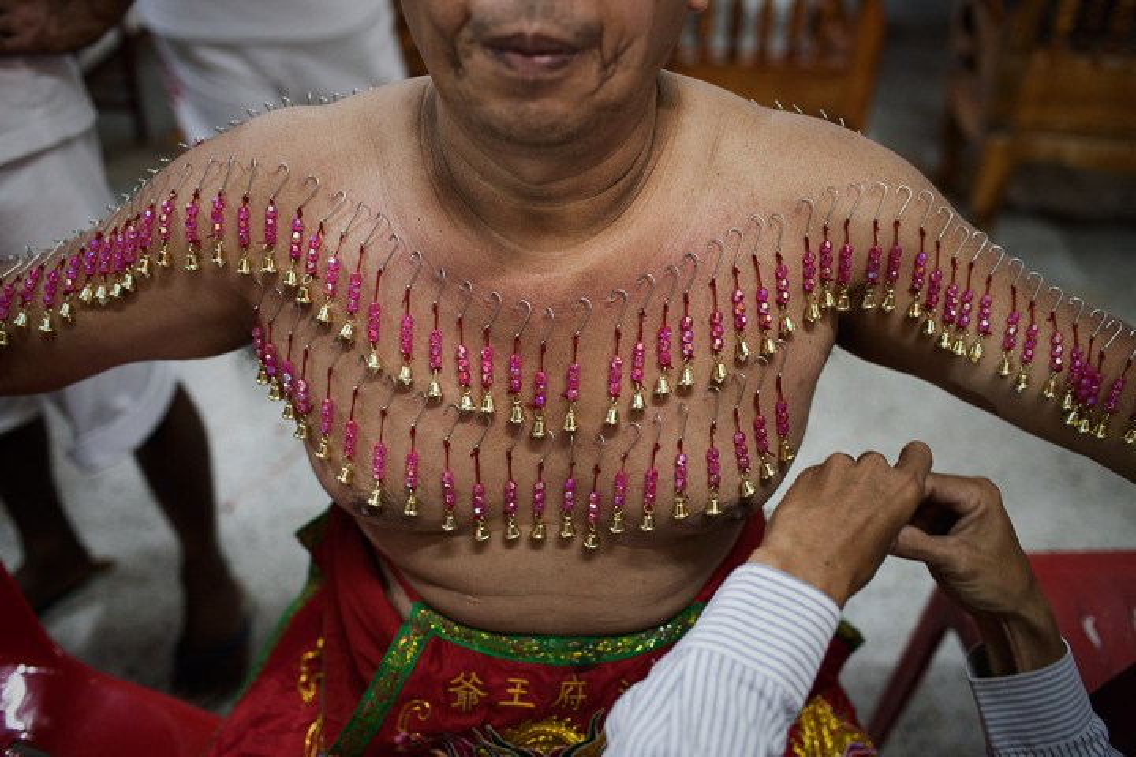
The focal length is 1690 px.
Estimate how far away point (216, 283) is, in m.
1.272
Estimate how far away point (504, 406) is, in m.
1.230
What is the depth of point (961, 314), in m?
1.235
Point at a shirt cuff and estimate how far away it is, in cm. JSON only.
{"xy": [769, 625], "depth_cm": 107.0}
